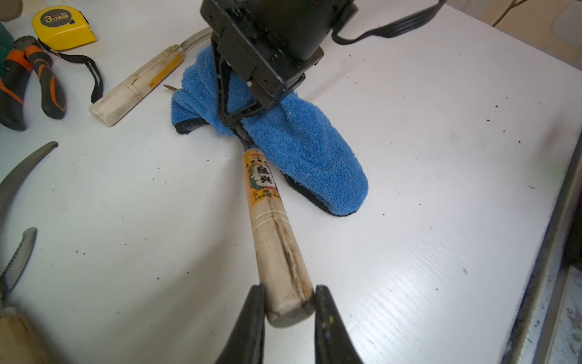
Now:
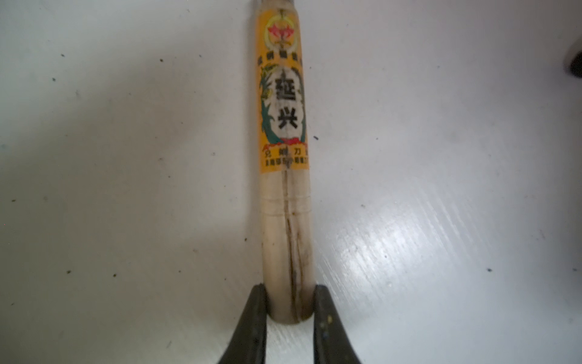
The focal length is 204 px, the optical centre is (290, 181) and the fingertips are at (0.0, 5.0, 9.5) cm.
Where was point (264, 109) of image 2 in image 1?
[251, 179]
